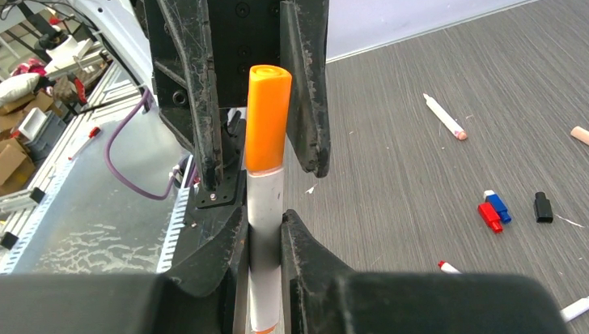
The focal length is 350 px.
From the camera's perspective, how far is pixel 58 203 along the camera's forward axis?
2.318 feet

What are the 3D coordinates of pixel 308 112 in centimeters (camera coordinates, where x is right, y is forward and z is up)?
(0.4, 11.2, 1.7)

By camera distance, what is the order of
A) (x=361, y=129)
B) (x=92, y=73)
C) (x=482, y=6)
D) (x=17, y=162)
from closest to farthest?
(x=361, y=129)
(x=482, y=6)
(x=92, y=73)
(x=17, y=162)

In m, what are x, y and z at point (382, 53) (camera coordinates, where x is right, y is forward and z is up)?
(0.166, 0.680, 0.215)

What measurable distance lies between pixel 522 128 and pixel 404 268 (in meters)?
0.247

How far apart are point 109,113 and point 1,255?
42.2 cm

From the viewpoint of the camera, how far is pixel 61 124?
2933 mm

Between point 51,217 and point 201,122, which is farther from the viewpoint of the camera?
point 51,217

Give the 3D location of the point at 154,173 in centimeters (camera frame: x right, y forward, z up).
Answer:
(-27.3, 66.5, -1.2)

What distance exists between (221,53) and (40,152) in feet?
10.646

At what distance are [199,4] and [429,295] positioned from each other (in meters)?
0.116

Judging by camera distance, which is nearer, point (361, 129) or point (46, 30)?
point (361, 129)

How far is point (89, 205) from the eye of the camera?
663 millimetres

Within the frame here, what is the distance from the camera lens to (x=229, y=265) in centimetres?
8.4

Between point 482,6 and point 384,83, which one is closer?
point 384,83

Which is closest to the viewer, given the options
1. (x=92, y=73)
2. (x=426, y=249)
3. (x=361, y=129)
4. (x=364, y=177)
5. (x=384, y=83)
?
(x=426, y=249)

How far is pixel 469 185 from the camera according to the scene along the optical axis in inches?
17.20

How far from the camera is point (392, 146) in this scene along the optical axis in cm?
51.8

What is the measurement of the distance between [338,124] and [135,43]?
32.8cm

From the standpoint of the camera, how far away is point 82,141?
84.3cm

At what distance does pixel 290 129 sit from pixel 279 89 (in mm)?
35

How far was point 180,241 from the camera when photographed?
1.708 ft

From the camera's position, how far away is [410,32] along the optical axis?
2.289ft
